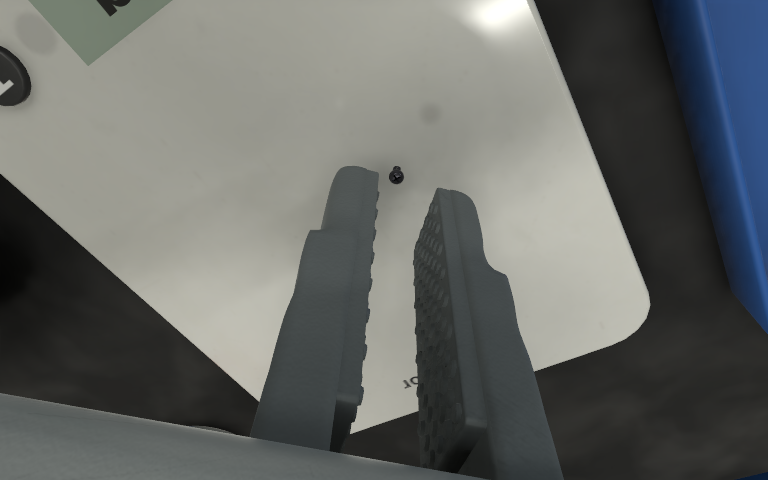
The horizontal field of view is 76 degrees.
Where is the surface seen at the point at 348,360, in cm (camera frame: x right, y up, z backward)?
(-0.5, -1.8, -7.3)

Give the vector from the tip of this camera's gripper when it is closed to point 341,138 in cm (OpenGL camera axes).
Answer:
(-1.7, 1.5, -0.5)

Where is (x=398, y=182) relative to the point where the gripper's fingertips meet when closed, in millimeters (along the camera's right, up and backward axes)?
(0, 1, -5)

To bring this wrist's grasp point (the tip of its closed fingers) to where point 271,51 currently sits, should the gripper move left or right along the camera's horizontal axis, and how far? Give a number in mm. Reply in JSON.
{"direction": "left", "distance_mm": 35}

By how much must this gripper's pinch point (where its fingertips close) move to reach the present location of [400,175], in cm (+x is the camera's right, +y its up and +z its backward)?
(0.1, 0.3, -0.3)

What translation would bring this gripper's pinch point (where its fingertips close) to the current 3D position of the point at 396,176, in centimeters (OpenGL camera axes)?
(0.0, 0.3, -0.3)

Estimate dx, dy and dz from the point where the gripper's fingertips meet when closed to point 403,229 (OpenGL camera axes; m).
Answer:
(0.003, -0.013, -0.023)

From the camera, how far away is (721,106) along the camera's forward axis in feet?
0.423

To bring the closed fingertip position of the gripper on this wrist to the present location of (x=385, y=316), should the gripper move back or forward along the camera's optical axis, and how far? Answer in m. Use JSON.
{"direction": "forward", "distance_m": 0.046}

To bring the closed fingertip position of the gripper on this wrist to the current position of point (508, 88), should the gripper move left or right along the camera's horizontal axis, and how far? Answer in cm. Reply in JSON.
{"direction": "right", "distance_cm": 3.1}

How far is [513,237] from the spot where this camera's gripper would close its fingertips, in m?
0.049

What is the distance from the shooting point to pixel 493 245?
0.171 meters

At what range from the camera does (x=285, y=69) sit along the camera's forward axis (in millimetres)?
139

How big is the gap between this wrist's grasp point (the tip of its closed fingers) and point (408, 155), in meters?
0.013

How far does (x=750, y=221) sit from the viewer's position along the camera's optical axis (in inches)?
5.83

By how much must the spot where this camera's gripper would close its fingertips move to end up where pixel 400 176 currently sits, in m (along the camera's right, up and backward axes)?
(0.001, 0.003, -0.003)

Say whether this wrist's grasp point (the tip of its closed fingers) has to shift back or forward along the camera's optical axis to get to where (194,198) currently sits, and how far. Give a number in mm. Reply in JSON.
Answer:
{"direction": "forward", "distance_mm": 19}
